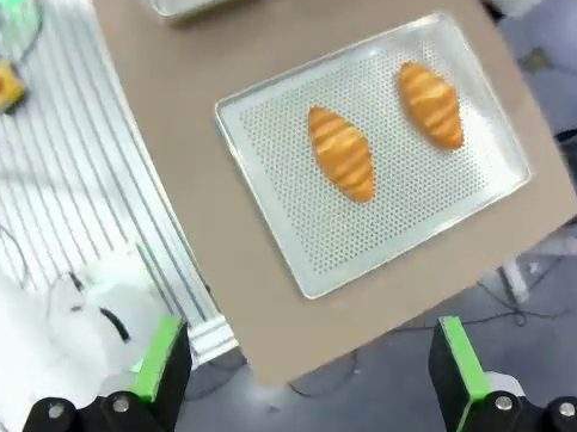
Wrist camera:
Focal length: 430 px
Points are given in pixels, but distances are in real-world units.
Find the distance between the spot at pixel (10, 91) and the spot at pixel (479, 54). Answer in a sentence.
The segment joining the spot at pixel (10, 91) and the spot at pixel (479, 54) has a length of 84.2 cm.
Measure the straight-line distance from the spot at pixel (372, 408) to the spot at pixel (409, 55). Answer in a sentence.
The direct distance between the spot at pixel (372, 408) and the spot at pixel (409, 55) works out to 131.9 cm.
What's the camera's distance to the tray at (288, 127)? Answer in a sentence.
The distance between the lens and the tray at (288, 127) is 60.4 cm.
